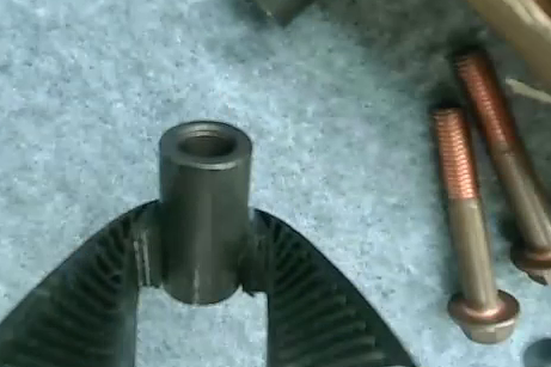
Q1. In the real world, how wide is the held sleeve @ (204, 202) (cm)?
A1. Around 2.4 centimeters.

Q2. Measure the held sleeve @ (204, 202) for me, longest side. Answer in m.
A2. Around 0.039 meters.

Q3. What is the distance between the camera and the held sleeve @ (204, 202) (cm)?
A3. Around 10.5 centimeters.

